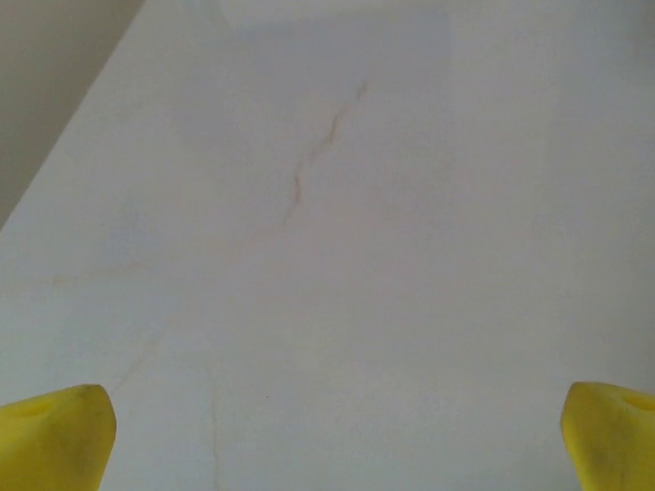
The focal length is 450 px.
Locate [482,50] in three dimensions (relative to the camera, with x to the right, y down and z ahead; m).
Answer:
(0.083, -0.104, 0.237)

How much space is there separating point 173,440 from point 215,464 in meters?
0.02

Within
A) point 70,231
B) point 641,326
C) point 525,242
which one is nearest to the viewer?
point 641,326

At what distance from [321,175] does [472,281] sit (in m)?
0.09

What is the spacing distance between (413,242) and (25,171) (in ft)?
0.93

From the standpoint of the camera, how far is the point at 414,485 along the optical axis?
144mm

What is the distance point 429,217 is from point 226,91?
16.0cm

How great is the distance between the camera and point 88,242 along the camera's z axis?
24.2cm

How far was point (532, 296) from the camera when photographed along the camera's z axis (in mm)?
165

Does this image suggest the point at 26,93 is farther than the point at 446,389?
Yes

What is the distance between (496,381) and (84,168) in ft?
0.86

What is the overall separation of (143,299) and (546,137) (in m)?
0.20

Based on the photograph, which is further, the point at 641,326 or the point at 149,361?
the point at 149,361

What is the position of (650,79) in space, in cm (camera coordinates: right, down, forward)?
(14.5, -7.5, 19.9)

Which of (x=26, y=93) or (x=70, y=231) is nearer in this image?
(x=70, y=231)

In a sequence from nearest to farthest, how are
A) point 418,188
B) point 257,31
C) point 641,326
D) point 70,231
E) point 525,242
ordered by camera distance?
point 641,326 < point 525,242 < point 418,188 < point 70,231 < point 257,31

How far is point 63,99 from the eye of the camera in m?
0.34

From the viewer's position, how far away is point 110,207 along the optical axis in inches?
9.94

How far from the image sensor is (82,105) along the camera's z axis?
1.037 feet

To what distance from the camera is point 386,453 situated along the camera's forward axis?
0.15 meters

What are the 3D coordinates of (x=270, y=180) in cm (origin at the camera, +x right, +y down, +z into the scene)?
(-2.9, -3.3, 22.9)

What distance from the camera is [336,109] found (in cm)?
24.4

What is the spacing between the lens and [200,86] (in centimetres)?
29.0
